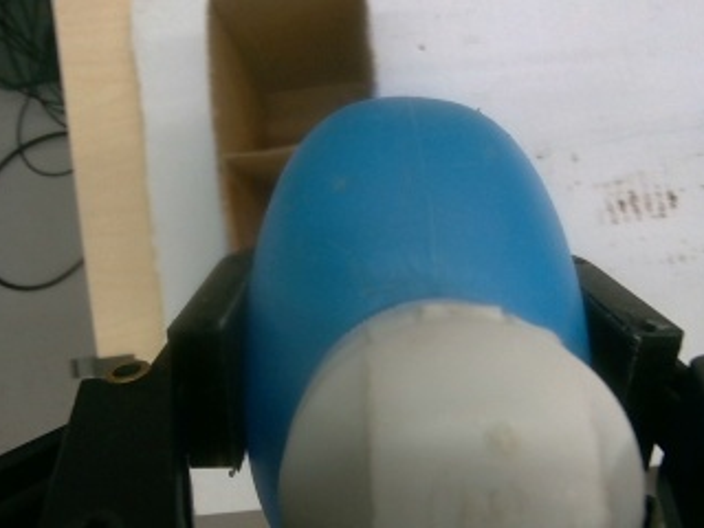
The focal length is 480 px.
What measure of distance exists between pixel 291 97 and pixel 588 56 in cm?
27.7

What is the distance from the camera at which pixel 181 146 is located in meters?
0.461

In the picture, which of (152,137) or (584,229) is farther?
(152,137)

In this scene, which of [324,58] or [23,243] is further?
[23,243]

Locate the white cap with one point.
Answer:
[460,430]

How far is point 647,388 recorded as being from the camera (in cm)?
7.6

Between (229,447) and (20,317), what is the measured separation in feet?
4.426

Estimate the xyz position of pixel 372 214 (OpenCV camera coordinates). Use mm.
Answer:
(3, -8, 76)

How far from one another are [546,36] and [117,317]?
0.495 meters

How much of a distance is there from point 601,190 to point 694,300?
0.130 meters

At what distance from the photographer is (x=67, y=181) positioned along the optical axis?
1.157m

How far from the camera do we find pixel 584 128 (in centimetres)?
43.5

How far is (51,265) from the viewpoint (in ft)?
3.807

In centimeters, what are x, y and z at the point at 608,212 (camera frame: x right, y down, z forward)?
(23.4, -4.7, 43.3)

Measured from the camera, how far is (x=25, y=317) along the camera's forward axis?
1.166m

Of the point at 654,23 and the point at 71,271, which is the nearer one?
the point at 654,23

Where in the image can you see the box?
(267, 122)

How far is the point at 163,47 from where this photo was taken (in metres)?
0.463

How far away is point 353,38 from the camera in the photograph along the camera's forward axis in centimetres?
37.6
